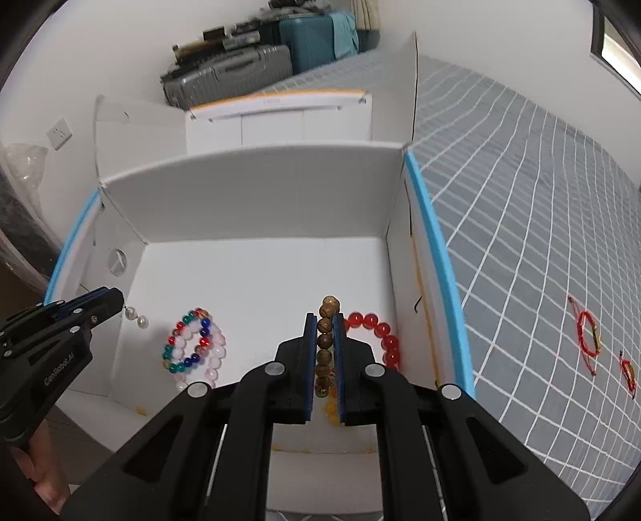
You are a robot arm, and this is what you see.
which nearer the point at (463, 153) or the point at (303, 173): The point at (303, 173).
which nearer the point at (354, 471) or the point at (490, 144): The point at (354, 471).
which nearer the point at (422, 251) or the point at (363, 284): The point at (422, 251).
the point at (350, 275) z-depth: 248 mm.
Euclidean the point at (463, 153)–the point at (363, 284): 370 mm.
